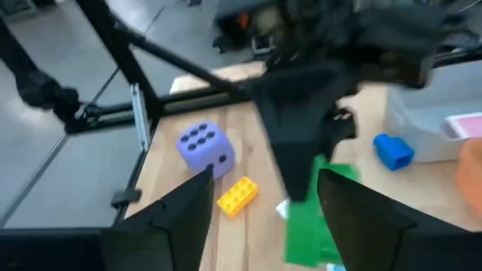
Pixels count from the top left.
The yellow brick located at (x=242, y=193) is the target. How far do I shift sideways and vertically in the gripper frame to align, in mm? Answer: Aligning the claw with the yellow brick located at (x=242, y=193) in the gripper's own frame takes 10 millimeters left and 168 millimeters down.
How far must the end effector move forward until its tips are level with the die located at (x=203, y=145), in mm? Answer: Roughly 282 millimeters ahead of the tips.
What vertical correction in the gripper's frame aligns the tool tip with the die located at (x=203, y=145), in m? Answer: The up/down offset of the die located at (x=203, y=145) from the tool axis, in gripper coordinates, is 0.101 meters down.
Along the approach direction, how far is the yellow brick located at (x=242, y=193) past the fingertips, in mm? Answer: The yellow brick located at (x=242, y=193) is 243 millimeters ahead.
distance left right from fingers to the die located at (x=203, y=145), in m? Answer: 0.074 meters left or so.
